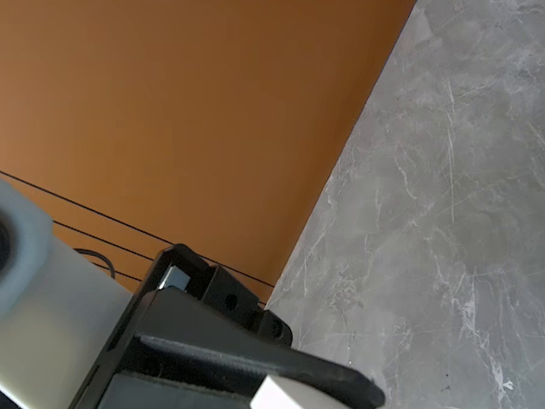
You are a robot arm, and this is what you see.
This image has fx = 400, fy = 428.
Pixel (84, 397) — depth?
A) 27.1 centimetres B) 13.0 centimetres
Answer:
B) 13.0 centimetres
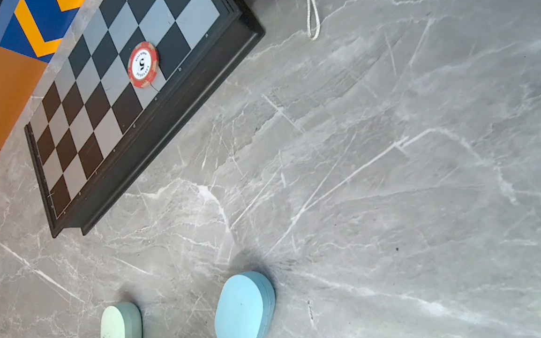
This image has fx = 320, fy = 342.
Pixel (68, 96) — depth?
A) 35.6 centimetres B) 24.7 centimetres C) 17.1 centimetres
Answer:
A) 35.6 centimetres
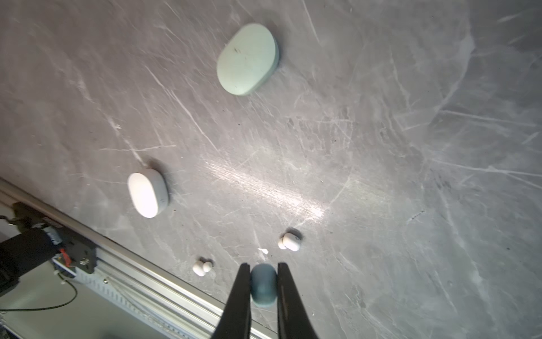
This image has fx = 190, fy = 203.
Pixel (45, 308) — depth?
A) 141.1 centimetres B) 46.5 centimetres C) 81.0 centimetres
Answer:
B) 46.5 centimetres
